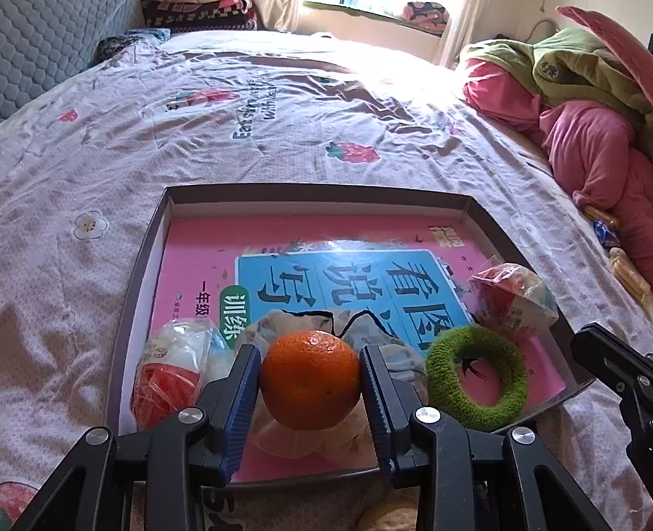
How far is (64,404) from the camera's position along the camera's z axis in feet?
0.436

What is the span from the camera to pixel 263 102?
1.529ft

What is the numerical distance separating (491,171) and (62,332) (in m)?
0.565

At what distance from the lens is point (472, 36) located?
2.177 meters

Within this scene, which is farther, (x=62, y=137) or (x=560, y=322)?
(x=62, y=137)

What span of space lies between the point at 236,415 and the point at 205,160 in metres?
0.319

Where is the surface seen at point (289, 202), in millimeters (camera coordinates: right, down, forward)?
(-32, -56, 282)

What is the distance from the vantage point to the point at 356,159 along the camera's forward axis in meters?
0.390

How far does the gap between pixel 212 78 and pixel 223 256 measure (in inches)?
19.18

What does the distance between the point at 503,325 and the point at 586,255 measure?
279 millimetres

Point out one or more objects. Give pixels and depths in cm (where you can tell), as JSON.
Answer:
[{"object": "green ring", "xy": [477, 385]}, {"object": "orange tangerine", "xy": [310, 378], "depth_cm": 10.4}, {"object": "walnut", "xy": [385, 528], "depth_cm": 10.6}, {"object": "shallow dark box", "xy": [318, 191], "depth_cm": 28.4}]

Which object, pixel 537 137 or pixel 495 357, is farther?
pixel 537 137

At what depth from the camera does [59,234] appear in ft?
0.676

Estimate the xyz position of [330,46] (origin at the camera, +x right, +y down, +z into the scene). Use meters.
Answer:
(0.024, -0.879, 1.083)

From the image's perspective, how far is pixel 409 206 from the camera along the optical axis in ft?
1.020

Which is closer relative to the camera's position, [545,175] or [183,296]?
[183,296]

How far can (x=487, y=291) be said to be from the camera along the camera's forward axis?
0.671 ft

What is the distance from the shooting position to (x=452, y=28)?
212.4cm
